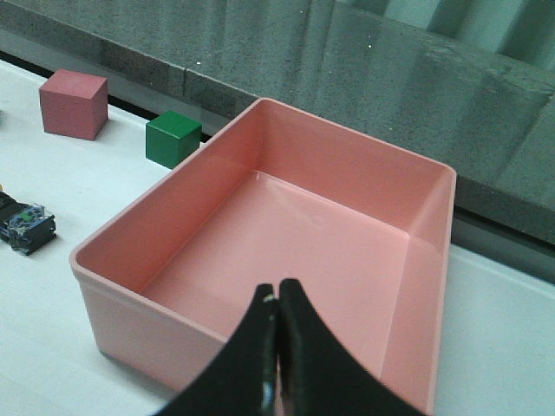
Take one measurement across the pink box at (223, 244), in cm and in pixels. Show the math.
Physical size ≈ 26.1 cm
Edge pixels: (93, 233), (447, 265)
Size in the image = √((447 - 93)² + (265 - 233)²) = 355 px
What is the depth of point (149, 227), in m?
0.339
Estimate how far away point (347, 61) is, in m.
0.707
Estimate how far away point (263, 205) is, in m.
0.502
